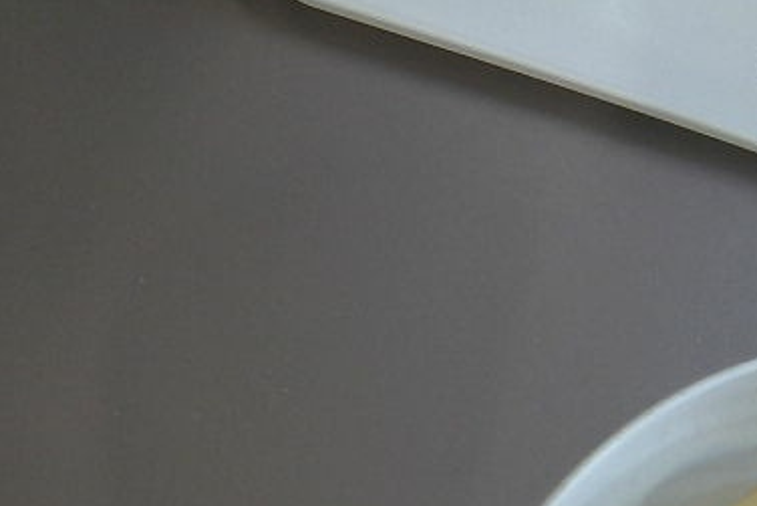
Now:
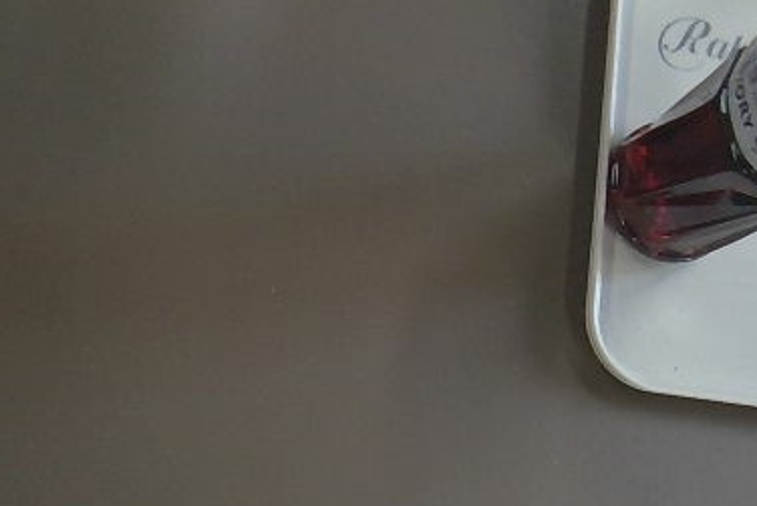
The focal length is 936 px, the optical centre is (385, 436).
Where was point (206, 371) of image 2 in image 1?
out of view
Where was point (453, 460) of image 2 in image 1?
[37, 49]
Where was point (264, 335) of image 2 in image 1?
out of view
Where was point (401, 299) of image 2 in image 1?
out of view
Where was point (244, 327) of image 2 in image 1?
out of view
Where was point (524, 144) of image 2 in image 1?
out of view
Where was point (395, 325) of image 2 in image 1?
out of view
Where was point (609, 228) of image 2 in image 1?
out of view
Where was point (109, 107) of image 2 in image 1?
out of view
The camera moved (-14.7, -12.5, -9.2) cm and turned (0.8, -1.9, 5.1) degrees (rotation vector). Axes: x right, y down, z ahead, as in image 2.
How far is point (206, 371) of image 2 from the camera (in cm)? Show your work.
Same point in image 1: out of view, so can't triangulate
Estimated depth ~ 39.0 cm
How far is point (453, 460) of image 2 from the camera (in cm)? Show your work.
Same point in image 1: (37, 49)
Lens distortion: small
Corrected for the turn = (37, 49) rotated by (-0.8, 1.9, -5.1) degrees = (42, 99)
Disparity in x = 42 - 453 = -411 px
Pixels from centre = 42 - 385 = -343 px
Depth = (focal length * move right - pixels from centre * move ahead) / disparity = (936 * (-14.7) - (-343) * (-9.2)) / (-411) = (-13759.2 - 3155.6) / (-411) = -16914.8 / (-411) = 41.2 cm
